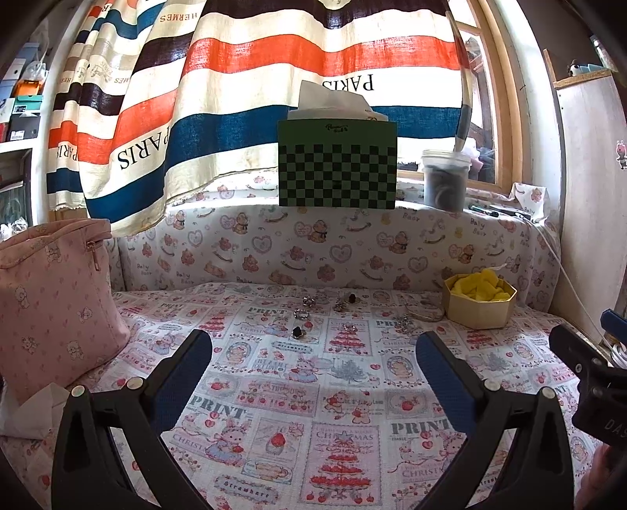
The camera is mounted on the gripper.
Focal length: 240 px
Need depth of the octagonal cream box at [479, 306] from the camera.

0.255 m

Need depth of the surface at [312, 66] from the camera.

0.342 m

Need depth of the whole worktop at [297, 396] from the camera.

0.185 m

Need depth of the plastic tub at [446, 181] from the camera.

0.342 m

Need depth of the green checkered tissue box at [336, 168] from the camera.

0.320 m

